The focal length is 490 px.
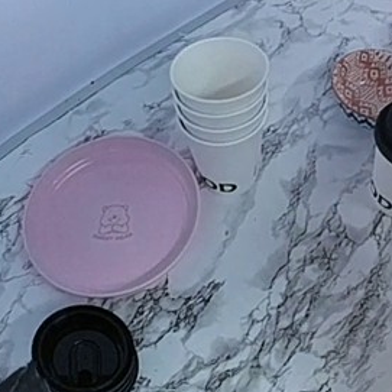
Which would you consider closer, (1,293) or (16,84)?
(1,293)

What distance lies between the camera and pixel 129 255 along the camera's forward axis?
50.9 centimetres

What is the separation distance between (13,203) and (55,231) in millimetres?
81

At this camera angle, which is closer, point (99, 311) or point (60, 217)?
point (99, 311)

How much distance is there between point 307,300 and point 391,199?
0.132 metres

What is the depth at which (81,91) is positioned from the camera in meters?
0.661

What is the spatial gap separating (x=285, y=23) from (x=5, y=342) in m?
0.569

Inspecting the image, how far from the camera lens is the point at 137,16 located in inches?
25.89

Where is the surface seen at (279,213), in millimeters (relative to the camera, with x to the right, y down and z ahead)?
(90, 19, 518)

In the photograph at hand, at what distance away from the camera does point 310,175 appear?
0.538 metres

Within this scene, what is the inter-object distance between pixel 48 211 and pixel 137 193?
0.104m

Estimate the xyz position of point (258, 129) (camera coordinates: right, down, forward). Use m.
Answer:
(0.057, -0.061, 0.444)

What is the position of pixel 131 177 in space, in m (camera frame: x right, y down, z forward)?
(-0.075, -0.021, 0.559)

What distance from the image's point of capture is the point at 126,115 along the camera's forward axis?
624mm

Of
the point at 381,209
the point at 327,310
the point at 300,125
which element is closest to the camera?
the point at 327,310

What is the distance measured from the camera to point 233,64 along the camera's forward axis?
1.463 ft

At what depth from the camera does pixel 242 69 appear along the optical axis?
17.44 inches

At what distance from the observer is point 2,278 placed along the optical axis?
0.517 m

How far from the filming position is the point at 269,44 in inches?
26.17

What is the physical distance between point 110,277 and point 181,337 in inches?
3.83

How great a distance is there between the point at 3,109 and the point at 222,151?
0.326m

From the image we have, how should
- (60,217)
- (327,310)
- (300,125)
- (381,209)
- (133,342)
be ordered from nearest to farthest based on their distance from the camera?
(133,342), (327,310), (381,209), (60,217), (300,125)

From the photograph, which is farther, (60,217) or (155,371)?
(60,217)
